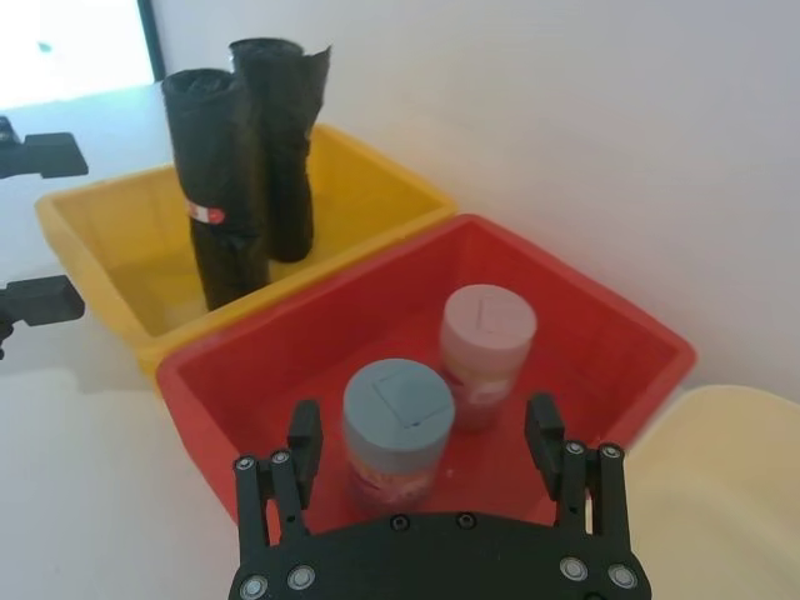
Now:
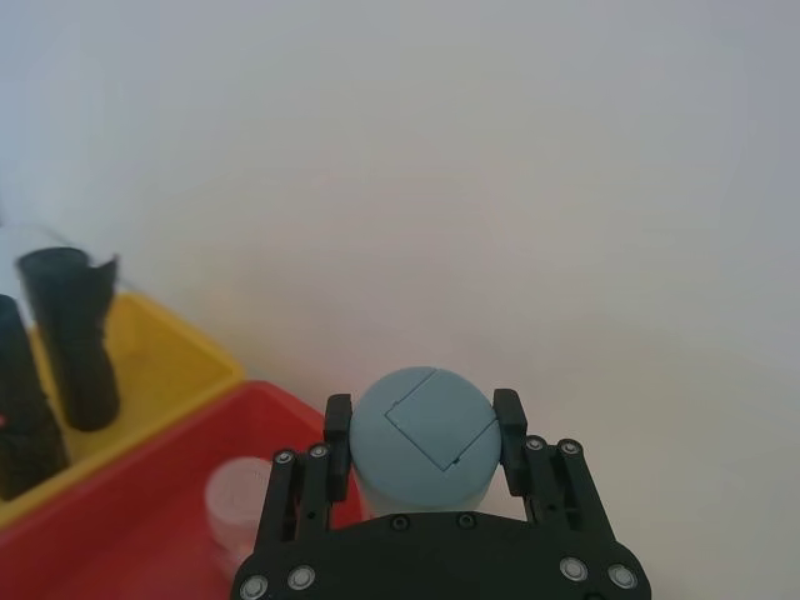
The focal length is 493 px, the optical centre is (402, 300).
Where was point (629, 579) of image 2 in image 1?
on the gripper
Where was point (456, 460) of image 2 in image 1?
moved
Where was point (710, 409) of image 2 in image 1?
out of view
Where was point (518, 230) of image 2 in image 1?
out of view
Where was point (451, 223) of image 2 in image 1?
out of view
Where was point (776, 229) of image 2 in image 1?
out of view
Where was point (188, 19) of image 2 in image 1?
out of view
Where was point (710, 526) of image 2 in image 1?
out of view
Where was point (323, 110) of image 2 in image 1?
out of view
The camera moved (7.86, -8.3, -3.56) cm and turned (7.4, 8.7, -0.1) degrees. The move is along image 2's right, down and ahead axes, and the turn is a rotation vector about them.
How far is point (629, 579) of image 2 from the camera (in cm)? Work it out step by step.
Match in image 1: it moves with the camera, so can't triangulate
Estimated depth: about 9.6 cm
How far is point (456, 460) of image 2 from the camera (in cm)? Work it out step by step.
Match in image 1: it moved, so can't triangulate
Estimated depth: about 14.6 cm
